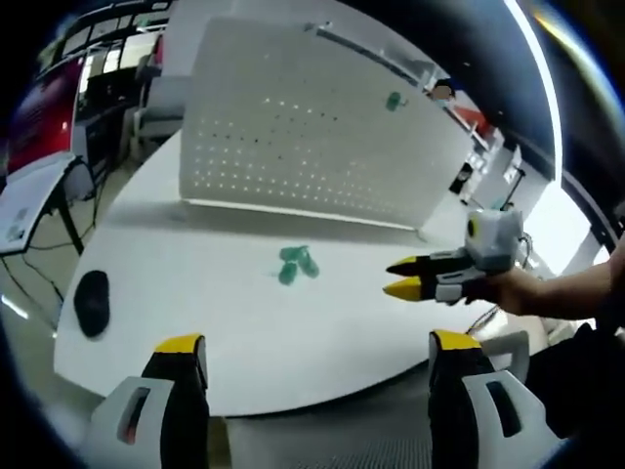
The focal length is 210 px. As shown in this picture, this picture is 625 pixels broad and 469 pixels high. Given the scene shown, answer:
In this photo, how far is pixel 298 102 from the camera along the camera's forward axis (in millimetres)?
303

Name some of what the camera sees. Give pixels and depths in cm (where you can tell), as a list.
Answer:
- white pegboard mounting plate (312, 127): 34.4 cm
- black mouse (93, 301)
- white table (195, 322): 22.4 cm

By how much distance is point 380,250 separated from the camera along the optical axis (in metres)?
0.489

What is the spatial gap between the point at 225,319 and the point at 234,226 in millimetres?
193

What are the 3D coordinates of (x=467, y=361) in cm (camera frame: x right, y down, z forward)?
(6.8, 5.5, 6.2)

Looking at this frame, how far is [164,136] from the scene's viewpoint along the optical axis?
1319 millimetres

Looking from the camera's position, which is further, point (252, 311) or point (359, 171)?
point (359, 171)

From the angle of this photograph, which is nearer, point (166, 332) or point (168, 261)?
point (166, 332)

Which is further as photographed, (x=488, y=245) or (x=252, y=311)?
(x=252, y=311)

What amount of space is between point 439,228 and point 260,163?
2.558 ft

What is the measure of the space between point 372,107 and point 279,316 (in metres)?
0.405

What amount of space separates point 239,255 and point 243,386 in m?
0.211

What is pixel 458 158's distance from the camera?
0.483 metres

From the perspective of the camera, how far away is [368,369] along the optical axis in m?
0.253

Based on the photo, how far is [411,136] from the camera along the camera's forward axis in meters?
0.402

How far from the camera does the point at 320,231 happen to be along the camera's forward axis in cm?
46.5

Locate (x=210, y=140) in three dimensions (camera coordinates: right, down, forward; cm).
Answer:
(-18.6, -17.5, 30.5)

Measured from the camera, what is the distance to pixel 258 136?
1.083 ft
